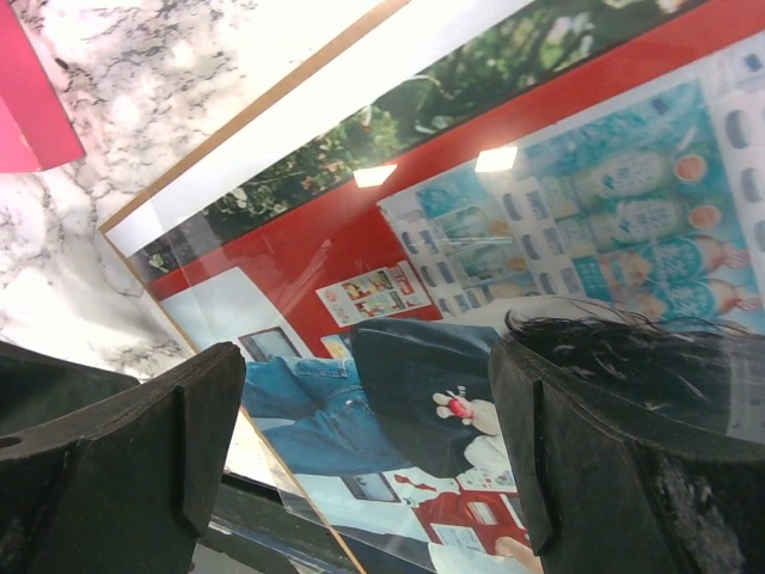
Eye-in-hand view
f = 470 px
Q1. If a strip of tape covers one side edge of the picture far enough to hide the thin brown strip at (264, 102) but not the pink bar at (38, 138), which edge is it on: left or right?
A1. Right

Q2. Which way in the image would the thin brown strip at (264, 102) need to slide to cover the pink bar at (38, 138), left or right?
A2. Left

